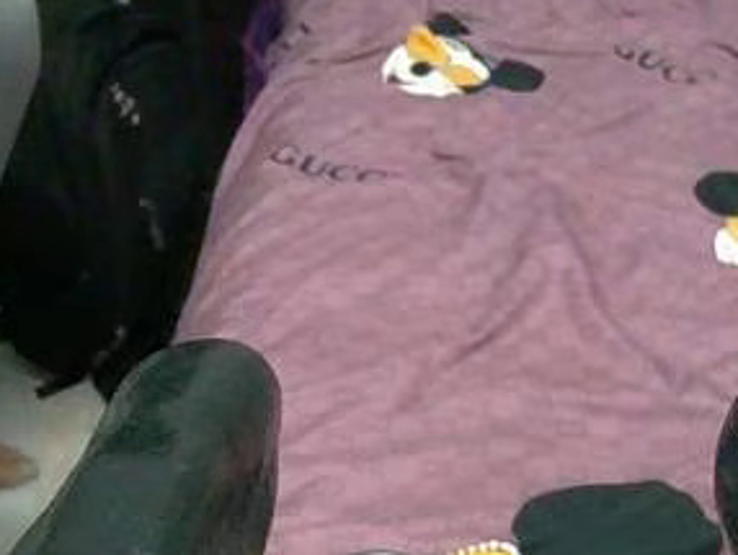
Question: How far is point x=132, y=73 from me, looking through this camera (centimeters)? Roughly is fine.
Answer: Roughly 113 centimetres.

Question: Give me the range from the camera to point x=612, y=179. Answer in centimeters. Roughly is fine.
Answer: Roughly 76 centimetres.

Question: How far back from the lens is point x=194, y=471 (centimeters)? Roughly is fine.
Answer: Roughly 7 centimetres.

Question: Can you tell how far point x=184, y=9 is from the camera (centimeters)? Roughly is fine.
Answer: Roughly 116 centimetres.

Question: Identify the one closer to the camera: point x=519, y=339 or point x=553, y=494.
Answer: Point x=553, y=494.

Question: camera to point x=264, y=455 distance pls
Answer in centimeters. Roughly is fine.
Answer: Roughly 10 centimetres.

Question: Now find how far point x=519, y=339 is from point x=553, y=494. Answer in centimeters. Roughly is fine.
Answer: Roughly 13 centimetres.

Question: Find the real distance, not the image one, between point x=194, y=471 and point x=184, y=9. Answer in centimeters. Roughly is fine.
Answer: Roughly 115 centimetres.

